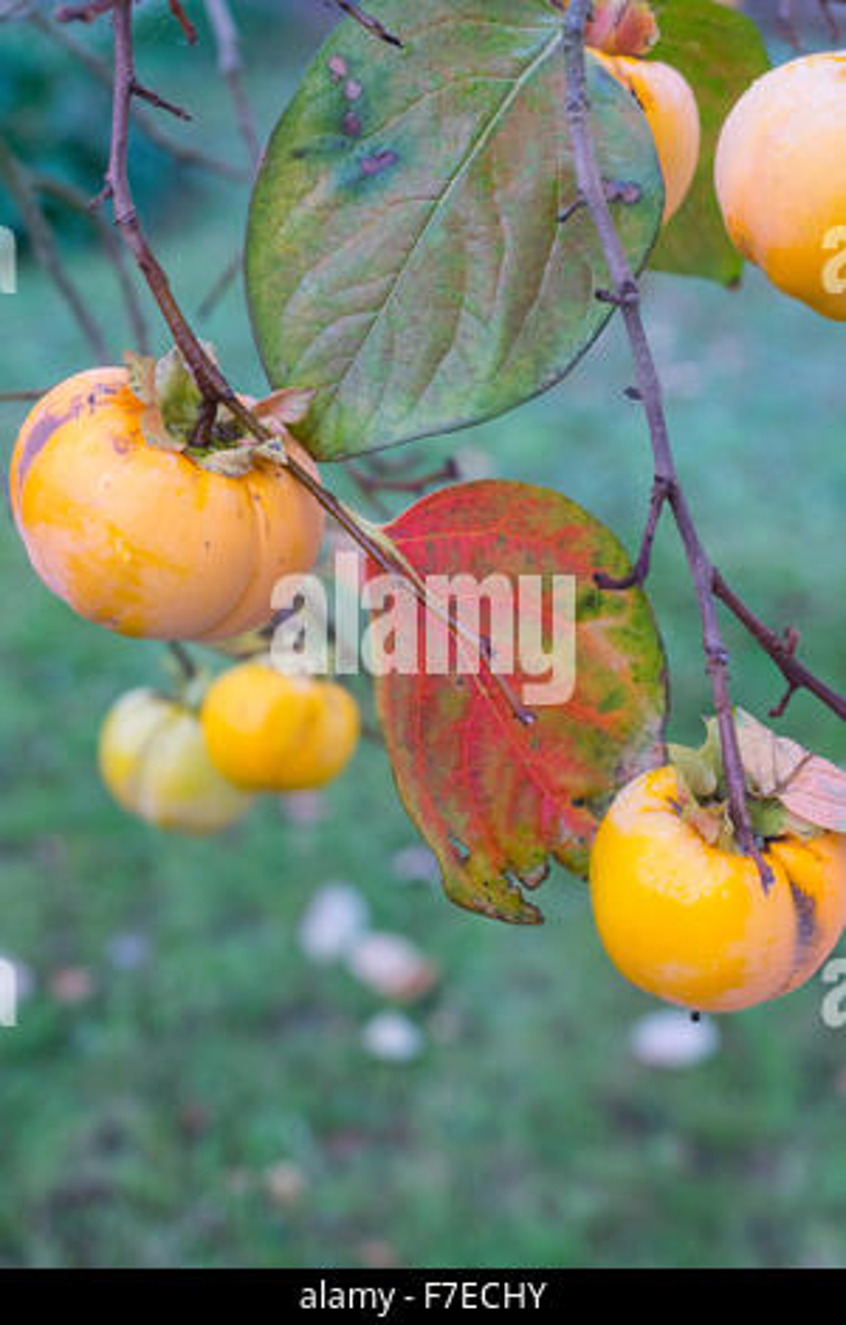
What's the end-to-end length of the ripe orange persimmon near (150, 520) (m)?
around 0.063 m
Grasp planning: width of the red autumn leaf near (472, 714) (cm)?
Close to 6.9 cm.
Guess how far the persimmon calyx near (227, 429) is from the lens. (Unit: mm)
Around 508 mm.
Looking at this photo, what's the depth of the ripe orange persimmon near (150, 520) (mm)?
Around 488 mm.
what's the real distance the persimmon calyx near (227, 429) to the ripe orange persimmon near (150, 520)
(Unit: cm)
Just about 3.3 cm.
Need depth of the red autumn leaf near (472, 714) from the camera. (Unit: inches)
I'd estimate 21.6 in.
